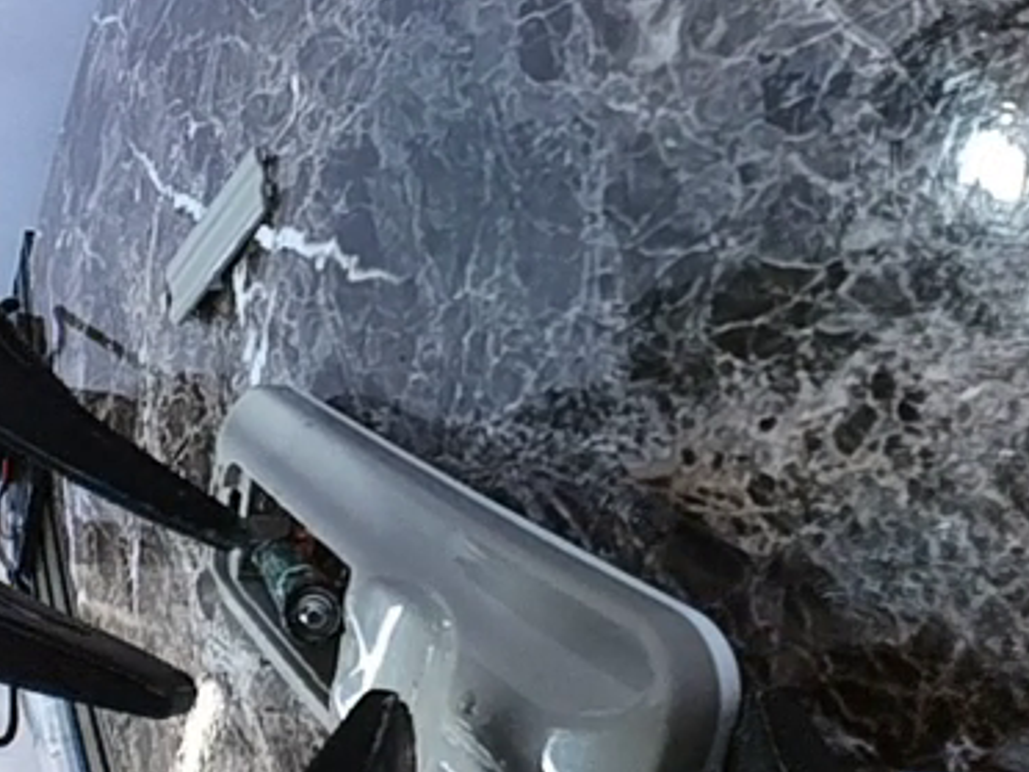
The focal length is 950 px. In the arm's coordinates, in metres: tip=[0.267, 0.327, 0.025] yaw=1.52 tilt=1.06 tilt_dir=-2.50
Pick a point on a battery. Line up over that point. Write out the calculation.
Battery: at (308, 604)
Going straight down, the gripper lands at: (579, 735)
Gap right in the picture: about -0.061 m
Gap up in the picture: about 0.010 m
Picture right, in the arm's axes = (cos(yaw), sin(yaw)) = (cos(1.52), sin(1.52)) = (0.051, 0.999)
Picture up, in the arm's axes = (-sin(yaw), cos(yaw)) = (-0.999, 0.051)
Move = gap right * picture right + gap up * picture up = -0.061 * (0.051, 0.999) + 0.010 * (-0.999, 0.051) = (-0.013, -0.060) m
Goal = tip + move = (0.267, 0.327) + (-0.013, -0.060) = (0.254, 0.267) m
Length of the move = sqrt((-0.013)^2 + (-0.060)^2) = 0.061 m
Lined up to begin with (within 0.02 m)? 0.061 >= 0.02, so no
